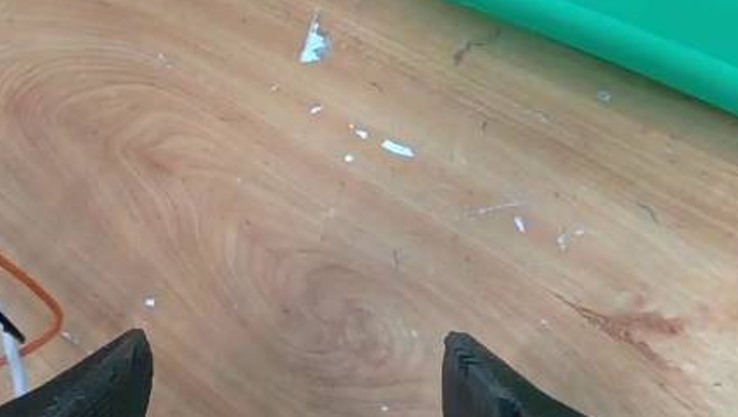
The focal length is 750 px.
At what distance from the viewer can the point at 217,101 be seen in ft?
0.714

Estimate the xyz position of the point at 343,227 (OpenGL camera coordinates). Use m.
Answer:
(-0.007, -0.005, -0.197)

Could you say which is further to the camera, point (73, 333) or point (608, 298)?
point (73, 333)

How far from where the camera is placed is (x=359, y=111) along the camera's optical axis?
0.681ft

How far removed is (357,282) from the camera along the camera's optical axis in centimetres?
19.1

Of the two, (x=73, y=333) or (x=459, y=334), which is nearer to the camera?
(x=459, y=334)

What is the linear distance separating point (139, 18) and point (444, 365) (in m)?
0.147

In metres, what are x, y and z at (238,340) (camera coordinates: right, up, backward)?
(-0.034, -0.034, -0.191)

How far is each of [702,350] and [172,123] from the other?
6.00 inches

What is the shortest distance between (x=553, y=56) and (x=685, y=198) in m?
0.050

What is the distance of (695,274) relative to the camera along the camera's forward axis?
0.177 metres

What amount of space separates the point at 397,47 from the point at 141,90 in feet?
0.256

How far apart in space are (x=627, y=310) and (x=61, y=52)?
0.184m

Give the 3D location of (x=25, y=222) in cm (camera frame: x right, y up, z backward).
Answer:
(-10.2, -0.4, -21.6)

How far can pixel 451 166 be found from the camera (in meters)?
0.197

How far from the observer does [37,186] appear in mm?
219

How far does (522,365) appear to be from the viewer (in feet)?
0.579

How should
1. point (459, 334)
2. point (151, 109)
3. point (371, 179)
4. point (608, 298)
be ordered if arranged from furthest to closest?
point (151, 109)
point (371, 179)
point (608, 298)
point (459, 334)

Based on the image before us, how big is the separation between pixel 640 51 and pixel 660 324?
0.062 m

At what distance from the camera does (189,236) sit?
0.669 feet

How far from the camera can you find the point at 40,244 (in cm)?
21.2

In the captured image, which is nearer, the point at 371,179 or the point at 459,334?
the point at 459,334

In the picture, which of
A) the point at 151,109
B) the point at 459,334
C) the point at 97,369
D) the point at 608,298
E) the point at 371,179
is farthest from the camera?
the point at 151,109
